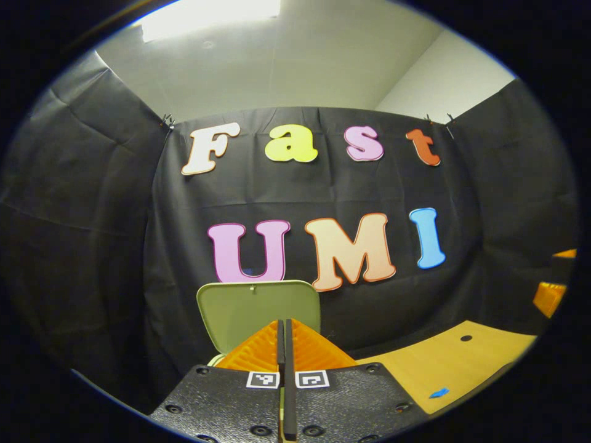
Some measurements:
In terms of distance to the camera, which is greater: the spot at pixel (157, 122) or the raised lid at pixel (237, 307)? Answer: The spot at pixel (157, 122)
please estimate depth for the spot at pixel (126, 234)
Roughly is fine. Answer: 21 inches
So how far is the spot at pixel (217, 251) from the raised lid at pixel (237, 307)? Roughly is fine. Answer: 18 inches
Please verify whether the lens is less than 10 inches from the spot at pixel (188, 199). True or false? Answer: False
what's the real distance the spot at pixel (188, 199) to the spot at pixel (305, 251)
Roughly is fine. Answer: 20 inches
